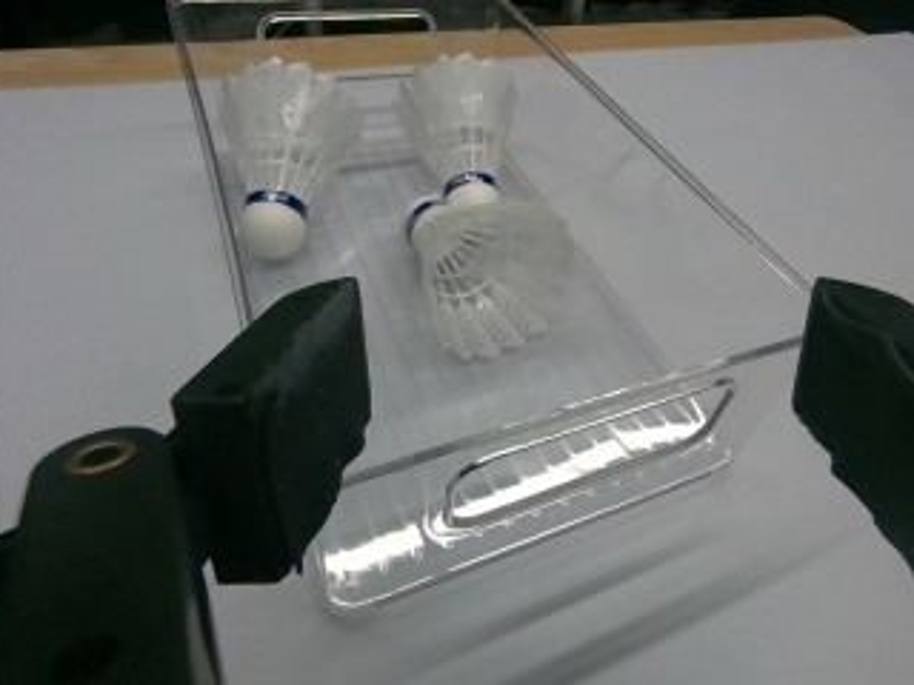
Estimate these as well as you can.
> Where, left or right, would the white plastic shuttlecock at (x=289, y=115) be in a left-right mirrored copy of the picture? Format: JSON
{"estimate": "right"}
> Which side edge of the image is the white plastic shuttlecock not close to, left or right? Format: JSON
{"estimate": "right"}
